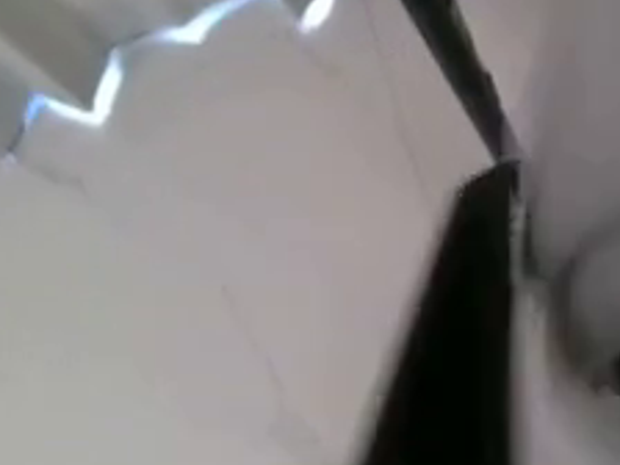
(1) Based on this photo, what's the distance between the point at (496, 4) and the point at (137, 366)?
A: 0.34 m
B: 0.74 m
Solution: B
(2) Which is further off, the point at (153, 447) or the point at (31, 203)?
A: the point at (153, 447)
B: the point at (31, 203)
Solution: B
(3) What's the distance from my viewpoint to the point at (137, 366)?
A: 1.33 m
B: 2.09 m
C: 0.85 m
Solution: A
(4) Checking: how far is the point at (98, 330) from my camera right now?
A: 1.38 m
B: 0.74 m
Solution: A
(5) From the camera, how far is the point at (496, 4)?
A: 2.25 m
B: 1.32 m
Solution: B
